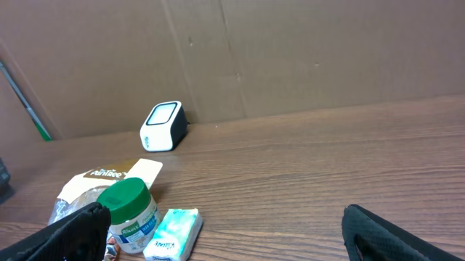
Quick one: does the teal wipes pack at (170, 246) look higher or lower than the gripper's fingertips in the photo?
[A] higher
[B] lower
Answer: B
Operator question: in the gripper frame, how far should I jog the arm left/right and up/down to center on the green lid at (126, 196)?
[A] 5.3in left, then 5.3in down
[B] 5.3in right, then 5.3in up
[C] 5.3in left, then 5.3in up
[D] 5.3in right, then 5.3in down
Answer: A
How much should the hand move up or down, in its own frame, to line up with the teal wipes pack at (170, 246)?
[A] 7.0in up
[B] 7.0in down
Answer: B
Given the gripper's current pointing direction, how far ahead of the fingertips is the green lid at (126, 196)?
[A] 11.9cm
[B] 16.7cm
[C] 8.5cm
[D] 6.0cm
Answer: B
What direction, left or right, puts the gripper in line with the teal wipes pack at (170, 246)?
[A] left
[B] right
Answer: A
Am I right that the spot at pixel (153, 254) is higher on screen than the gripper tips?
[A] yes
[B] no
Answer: B
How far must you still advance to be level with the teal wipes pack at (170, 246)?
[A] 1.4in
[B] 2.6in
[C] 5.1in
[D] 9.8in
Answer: C
